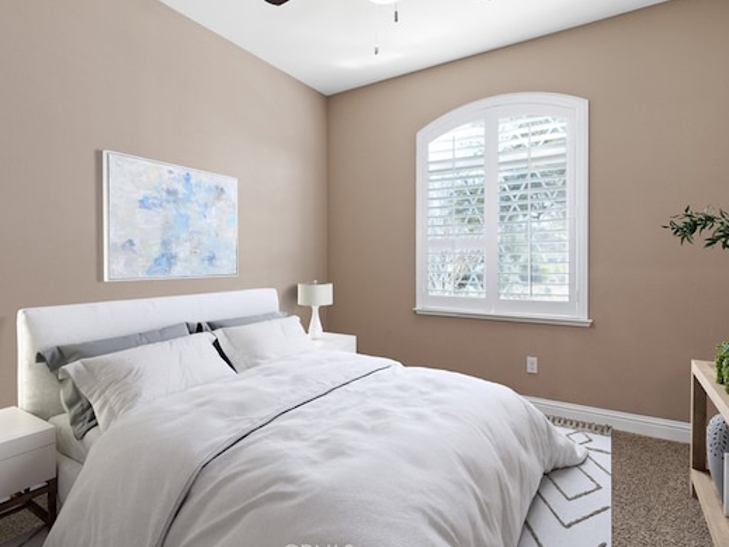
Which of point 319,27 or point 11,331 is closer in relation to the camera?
point 11,331

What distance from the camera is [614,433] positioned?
3069 mm

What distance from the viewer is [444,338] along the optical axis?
3.83m

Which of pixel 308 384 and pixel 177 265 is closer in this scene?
pixel 308 384

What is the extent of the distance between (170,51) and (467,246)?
8.82 ft

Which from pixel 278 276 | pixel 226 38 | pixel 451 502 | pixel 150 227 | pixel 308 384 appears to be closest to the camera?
pixel 451 502

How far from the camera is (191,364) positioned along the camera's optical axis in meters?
2.24

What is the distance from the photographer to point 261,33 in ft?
10.5

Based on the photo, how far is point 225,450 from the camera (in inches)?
59.0

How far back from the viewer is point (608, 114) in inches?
122

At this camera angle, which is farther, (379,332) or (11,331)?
(379,332)

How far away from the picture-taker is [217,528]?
1268 mm

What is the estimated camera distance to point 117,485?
1468mm

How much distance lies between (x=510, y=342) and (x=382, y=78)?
2651 millimetres

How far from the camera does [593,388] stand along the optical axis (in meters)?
3.25

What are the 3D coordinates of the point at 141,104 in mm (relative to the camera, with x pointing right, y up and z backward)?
(-1446, 1090, -2701)

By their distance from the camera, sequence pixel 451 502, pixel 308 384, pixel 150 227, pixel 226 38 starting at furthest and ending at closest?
1. pixel 226 38
2. pixel 150 227
3. pixel 308 384
4. pixel 451 502

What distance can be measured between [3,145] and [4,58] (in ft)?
1.44

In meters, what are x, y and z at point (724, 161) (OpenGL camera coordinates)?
(2.29, 0.72, -2.79)

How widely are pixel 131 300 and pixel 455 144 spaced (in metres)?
2.81

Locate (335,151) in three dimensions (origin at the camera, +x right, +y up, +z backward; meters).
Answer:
(-0.31, 1.26, -4.39)

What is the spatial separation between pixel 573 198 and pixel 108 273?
323 cm

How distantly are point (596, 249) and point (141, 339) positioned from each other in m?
3.11
